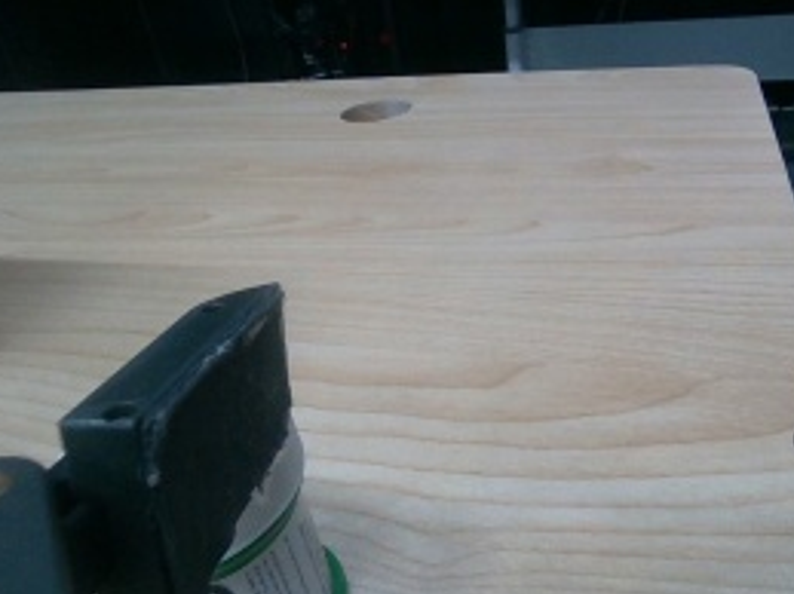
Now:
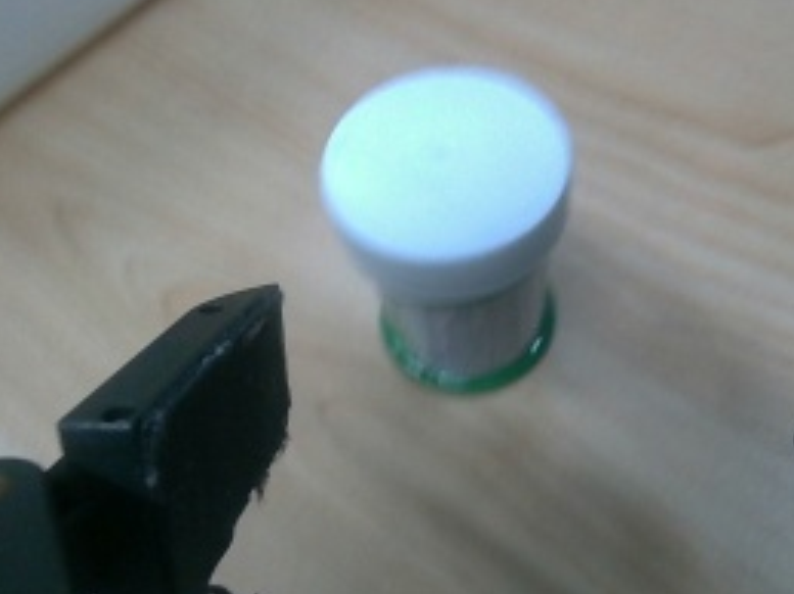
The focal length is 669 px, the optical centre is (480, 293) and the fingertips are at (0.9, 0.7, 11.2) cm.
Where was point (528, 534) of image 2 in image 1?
out of view
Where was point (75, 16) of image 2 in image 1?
out of view
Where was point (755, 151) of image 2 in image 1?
[495, 390]
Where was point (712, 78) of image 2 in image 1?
[447, 347]
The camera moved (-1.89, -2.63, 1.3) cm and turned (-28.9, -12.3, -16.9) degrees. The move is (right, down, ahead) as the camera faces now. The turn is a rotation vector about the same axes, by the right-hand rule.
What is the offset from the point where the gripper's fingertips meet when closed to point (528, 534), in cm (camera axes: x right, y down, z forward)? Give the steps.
Match in image 1: out of view, so can't triangulate
Depth ≈ 12.8 cm
Right of the camera = (x - centre x) × depth / focal length = (528 - 480) × 12.8 / 669 = 0.9 cm
Down from the camera = (y - centre y) × depth / focal length = (534 - 293) × 12.8 / 669 = 4.6 cm
Offset = (right, down, depth) - fingertips = (0.9, 4.6, 12.8) - (0.9, 0.7, 11.2) = (0.0, 3.9, 1.6) cm
Between the fingers? no
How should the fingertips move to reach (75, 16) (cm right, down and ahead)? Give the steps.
Match in image 1: out of view, so can't triangulate
Depth ≈ 19.8 cm
Right of the camera ≈ -12.1 cm
Down from the camera ≈ -8.3 cm
Offset = (right, down, depth) - fingertips = (-12.1, -8.3, 19.8) - (0.9, 0.7, 11.2) = (-13.0, -9.0, 8.6) cm
Between the fingers? no
